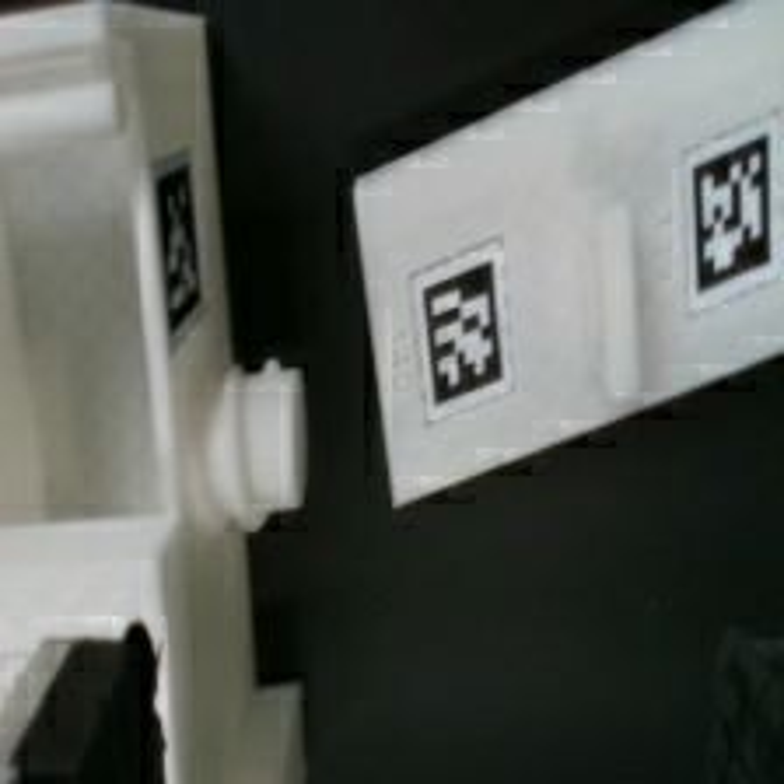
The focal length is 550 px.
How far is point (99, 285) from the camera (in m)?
0.164
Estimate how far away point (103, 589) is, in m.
0.119
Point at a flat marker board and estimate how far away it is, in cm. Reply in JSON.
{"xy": [561, 299], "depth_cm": 15.4}
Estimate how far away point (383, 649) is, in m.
0.187
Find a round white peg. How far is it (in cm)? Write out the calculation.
Pixel: (264, 439)
Edge pixels: (208, 446), (302, 446)
Size in pixels = 302 - 208 = 94 px
Actual size ≈ 2.2 cm
Distance = focal length × actual size / size in pixels = 550 × 2.2 / 94 = 12.9 cm
